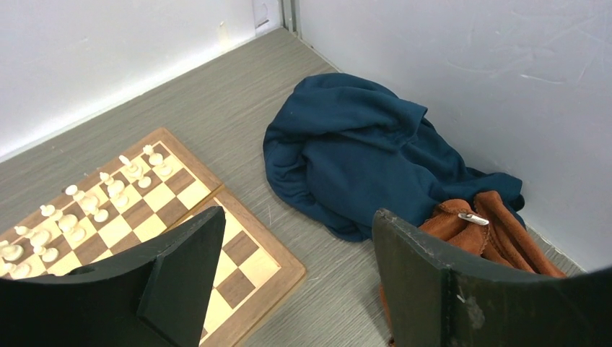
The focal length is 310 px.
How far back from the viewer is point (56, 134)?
1.583ft

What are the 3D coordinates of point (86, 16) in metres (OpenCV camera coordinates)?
(-0.298, -0.223, 0.427)

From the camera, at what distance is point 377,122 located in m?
0.323

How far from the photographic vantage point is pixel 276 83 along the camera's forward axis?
0.517 metres

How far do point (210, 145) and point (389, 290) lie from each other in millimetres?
382

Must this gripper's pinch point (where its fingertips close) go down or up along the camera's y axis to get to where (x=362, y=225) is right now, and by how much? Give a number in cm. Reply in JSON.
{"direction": "down", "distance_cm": 3.3}

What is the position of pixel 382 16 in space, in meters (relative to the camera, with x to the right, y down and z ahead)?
(0.110, -0.220, 0.425)

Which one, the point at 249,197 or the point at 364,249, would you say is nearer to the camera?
the point at 364,249

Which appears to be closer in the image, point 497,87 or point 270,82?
point 497,87

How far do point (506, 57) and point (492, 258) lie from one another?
21.0 cm

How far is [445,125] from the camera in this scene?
1.441 ft

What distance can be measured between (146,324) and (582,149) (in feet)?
1.328

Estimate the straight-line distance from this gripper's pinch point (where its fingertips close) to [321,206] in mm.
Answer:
209

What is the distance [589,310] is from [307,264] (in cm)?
32.7

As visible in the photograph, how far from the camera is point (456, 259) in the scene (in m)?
0.083

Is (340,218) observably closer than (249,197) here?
Yes

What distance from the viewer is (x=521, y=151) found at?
367 millimetres

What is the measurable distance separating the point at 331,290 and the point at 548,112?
11.57 inches

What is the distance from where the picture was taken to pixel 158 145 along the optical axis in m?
0.424

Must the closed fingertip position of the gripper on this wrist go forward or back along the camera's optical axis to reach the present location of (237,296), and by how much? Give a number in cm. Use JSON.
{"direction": "forward", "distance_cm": 16.8}

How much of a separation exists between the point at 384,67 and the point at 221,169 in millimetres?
288

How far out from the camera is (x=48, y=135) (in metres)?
0.481

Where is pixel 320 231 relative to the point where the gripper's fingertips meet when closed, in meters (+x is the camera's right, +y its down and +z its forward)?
(0.025, 0.047, 0.227)

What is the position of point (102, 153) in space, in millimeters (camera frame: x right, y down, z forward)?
(-295, -35, 456)

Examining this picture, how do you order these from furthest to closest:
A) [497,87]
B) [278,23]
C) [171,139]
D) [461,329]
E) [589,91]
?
[278,23] > [171,139] > [497,87] > [589,91] > [461,329]

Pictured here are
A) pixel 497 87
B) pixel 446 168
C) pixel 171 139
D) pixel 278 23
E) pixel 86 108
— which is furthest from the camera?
pixel 278 23

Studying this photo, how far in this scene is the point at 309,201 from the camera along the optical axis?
14.39 inches
